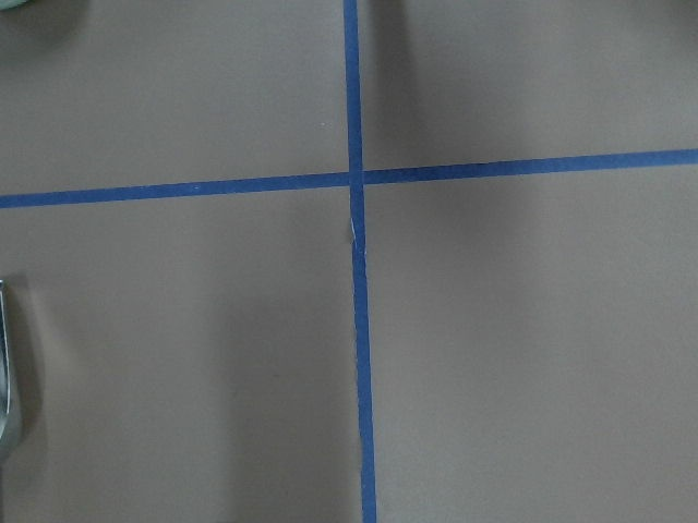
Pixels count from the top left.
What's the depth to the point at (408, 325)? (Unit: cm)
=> The camera is 35.1 centimetres from the point at (408, 325).
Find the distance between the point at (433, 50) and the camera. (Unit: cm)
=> 35.9 centimetres or so.
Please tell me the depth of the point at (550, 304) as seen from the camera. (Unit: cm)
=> Somewhere near 34.1 centimetres.
